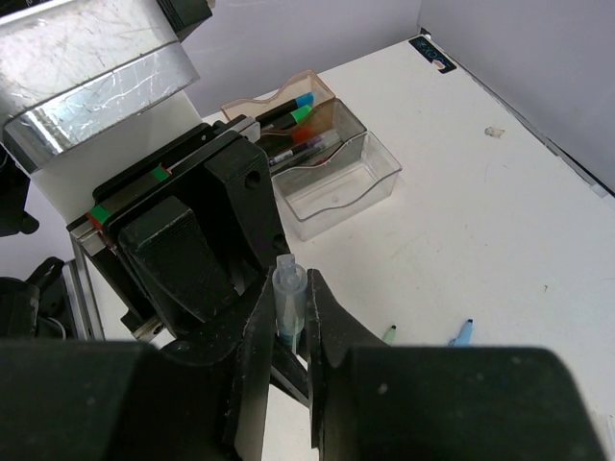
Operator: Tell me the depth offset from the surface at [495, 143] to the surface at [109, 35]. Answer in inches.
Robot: -20.3
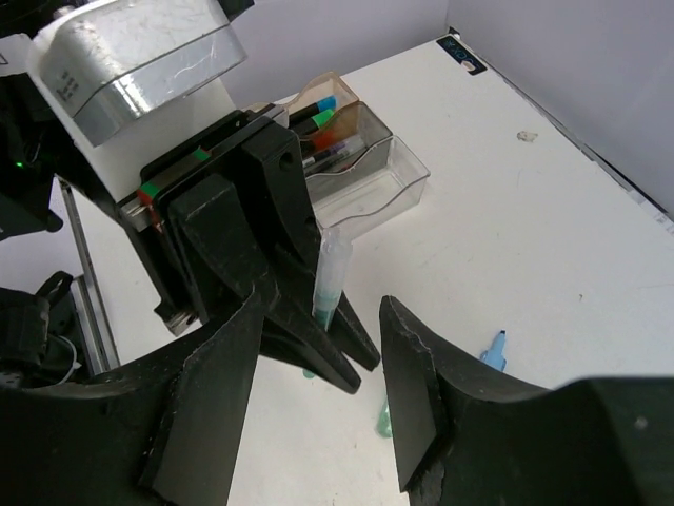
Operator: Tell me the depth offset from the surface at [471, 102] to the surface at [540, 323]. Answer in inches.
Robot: -7.0
